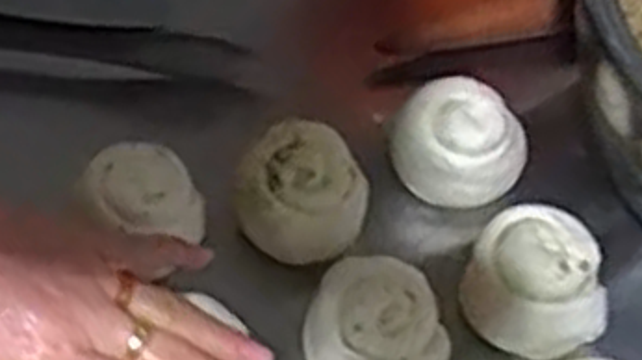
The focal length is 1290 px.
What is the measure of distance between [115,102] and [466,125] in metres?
0.177

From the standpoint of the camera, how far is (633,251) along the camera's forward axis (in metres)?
0.660

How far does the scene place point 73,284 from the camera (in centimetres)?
49.6

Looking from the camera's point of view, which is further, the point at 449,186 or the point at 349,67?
the point at 349,67

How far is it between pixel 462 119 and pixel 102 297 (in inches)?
7.76

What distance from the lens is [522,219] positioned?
577 mm

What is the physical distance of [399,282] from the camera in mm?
550

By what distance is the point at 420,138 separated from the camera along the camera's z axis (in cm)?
61.1

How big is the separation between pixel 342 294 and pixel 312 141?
0.076m

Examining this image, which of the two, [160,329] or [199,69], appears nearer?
[160,329]

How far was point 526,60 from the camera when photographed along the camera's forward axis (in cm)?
70.2

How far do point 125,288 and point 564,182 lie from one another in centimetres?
26.2

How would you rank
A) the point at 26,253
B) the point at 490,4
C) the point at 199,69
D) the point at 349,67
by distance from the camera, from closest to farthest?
the point at 26,253, the point at 199,69, the point at 490,4, the point at 349,67

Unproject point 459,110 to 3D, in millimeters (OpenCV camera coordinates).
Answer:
(64, -32, 603)

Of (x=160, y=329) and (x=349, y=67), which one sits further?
(x=349, y=67)

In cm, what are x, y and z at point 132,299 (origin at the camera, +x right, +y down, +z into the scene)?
(-7.5, 4.8, 50.7)

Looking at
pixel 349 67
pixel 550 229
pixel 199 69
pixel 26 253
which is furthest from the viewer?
pixel 349 67

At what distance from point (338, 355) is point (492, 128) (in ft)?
0.429

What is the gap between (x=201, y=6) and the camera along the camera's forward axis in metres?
0.700

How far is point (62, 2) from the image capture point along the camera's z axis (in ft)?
2.216

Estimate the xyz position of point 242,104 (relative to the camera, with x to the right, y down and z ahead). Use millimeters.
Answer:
(-40, -38, 645)

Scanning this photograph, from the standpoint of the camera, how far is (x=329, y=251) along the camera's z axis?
1.884ft

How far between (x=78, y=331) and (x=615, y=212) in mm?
291
